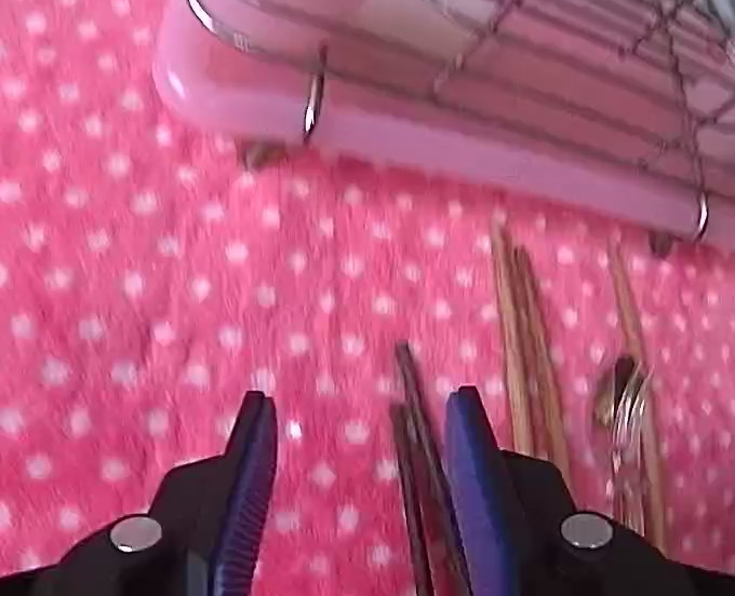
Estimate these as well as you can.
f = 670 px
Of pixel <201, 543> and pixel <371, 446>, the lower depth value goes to pixel <201, 543>.
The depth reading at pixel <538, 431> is 232 mm.
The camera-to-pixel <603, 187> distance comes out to 244 mm.
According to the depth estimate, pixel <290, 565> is 187 mm from the camera.
